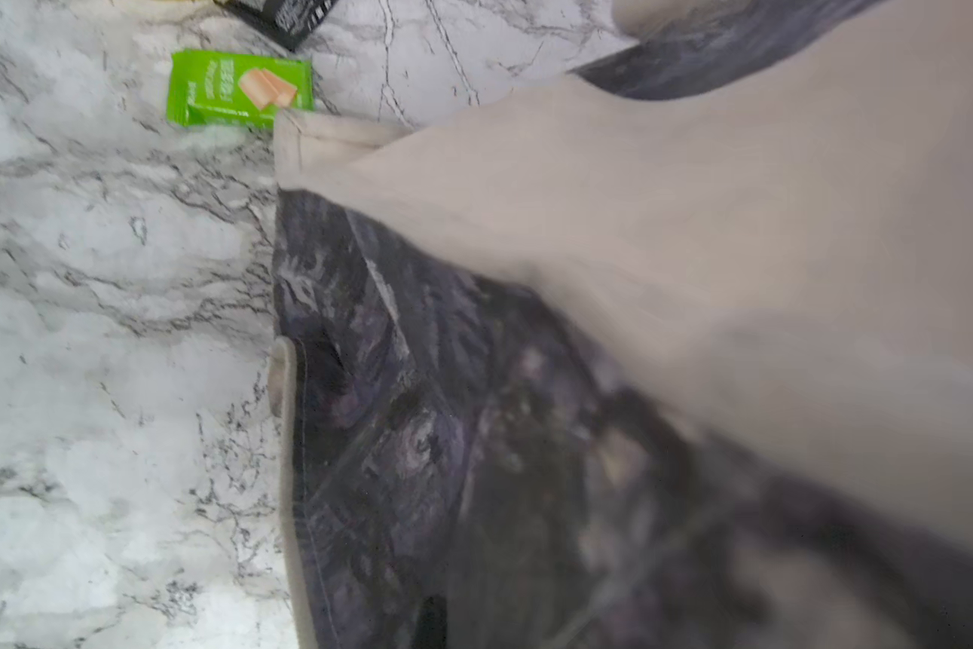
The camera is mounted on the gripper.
Query: How long is the green packet at <227, 88>, as best you can tell?
[a] 2 inches
[b] 3 inches
Result: b
